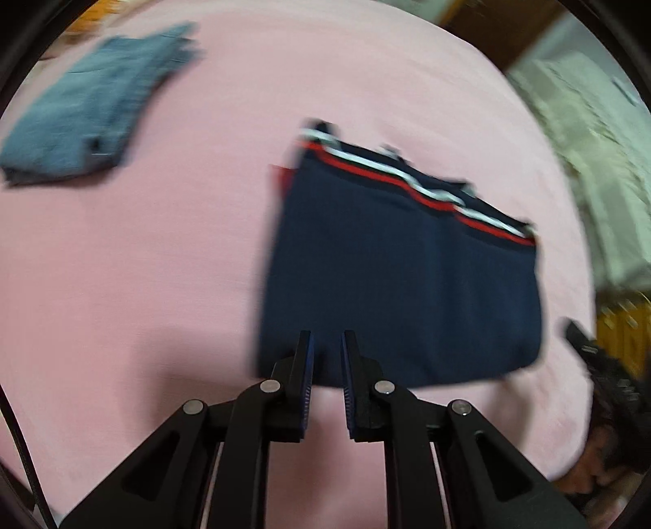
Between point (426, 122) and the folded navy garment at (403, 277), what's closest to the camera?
The closer one is the folded navy garment at (403, 277).
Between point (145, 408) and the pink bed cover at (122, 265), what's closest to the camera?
The closer one is point (145, 408).
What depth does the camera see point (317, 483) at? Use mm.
The camera is 143 millimeters from point (317, 483).
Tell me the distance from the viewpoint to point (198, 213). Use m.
Estimated at 0.174 meters.
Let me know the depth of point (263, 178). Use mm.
195 millimeters or so.
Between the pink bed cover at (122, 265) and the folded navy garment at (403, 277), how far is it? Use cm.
They're about 21.9 centimeters apart.
